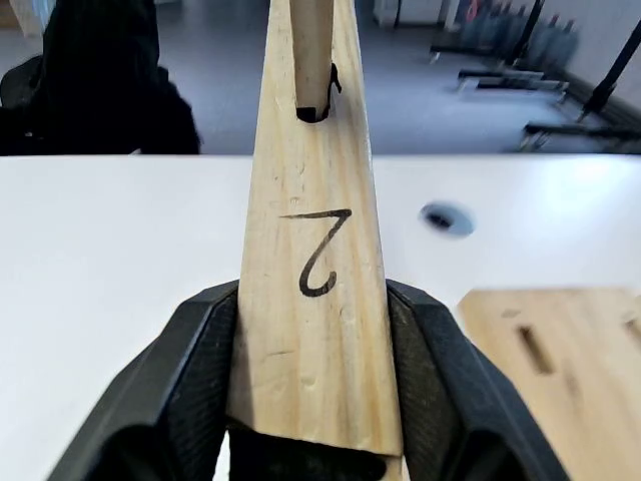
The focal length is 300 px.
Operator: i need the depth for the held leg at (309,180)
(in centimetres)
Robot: ~9.7 cm
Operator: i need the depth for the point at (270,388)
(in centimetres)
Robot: ~7.3 cm
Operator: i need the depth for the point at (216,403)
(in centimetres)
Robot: ~6.8 cm
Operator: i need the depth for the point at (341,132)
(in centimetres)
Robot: ~10.4 cm
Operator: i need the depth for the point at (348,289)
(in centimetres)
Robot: ~8.1 cm
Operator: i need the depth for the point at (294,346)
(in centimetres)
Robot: ~7.6 cm
